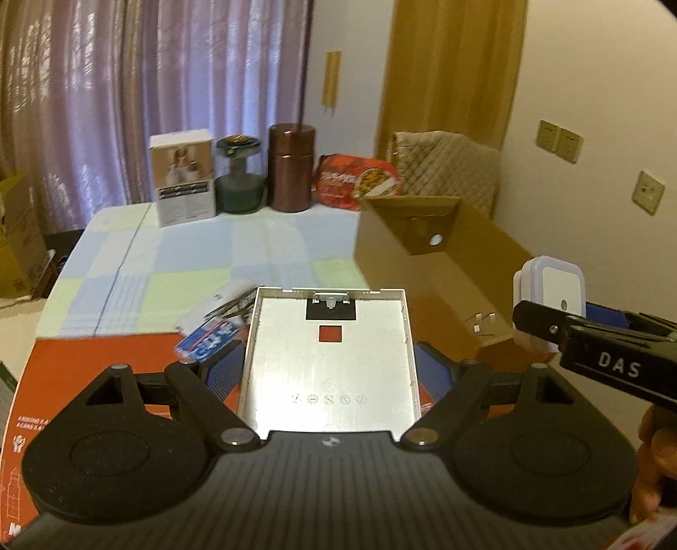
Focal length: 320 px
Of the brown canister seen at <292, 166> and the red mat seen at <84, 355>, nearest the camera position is the red mat.
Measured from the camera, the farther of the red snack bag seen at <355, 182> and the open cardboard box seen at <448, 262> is the red snack bag.
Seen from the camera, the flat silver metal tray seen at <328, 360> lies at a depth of 15.4 cm.
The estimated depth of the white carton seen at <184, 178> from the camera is 59.1 cm.
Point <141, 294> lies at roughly 45.8 cm from the camera.
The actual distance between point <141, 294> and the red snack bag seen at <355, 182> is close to 53.5 cm.
